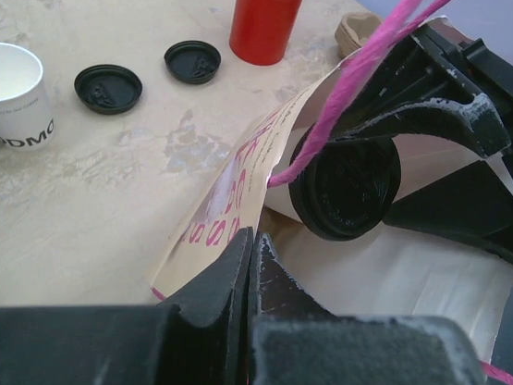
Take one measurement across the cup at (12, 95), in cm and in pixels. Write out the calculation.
True span: about 12.4 cm
Edges: (12, 44), (12, 148)
Span in the image = 148 - 44 = 104 px
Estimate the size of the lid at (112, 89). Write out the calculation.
True span: about 9.1 cm
Edges: (75, 89), (141, 89)
Span in the image = 141 - 75 = 66 px
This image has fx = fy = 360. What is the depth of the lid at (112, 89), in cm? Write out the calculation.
Depth = focal length * true span / span in the image = 360 * 9.1 / 66 = 49.6 cm
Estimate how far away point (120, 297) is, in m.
0.398
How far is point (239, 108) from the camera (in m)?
0.584
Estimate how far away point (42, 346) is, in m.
0.030
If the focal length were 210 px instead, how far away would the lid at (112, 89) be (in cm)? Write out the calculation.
Depth = focal length * true span / span in the image = 210 * 9.1 / 66 = 29.0 cm
